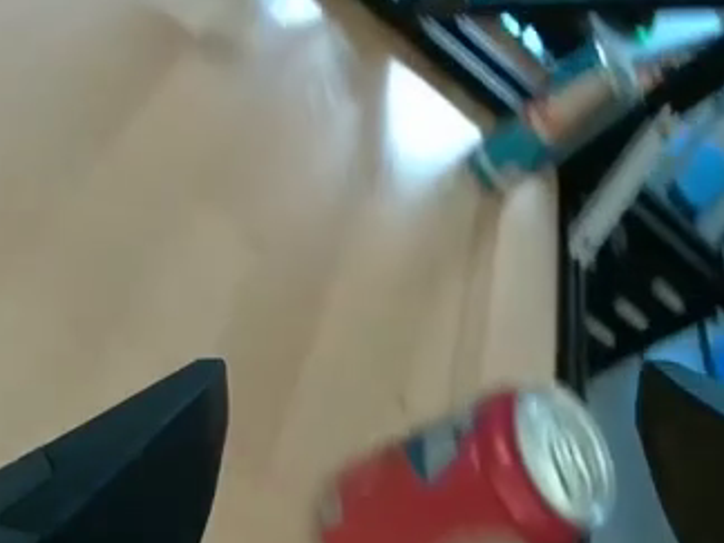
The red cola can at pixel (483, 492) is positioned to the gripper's right.
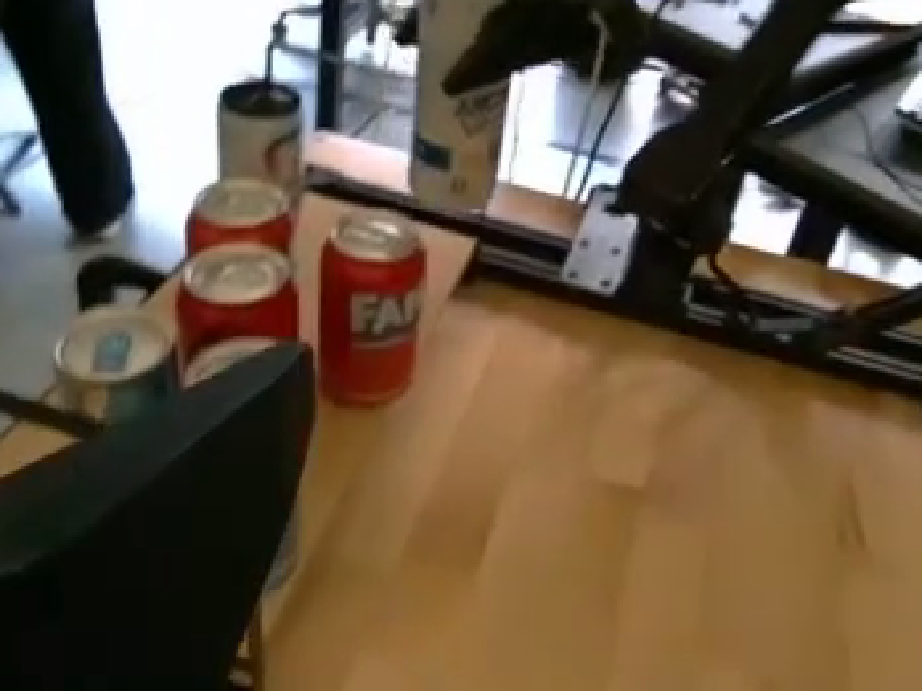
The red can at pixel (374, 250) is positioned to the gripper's left.
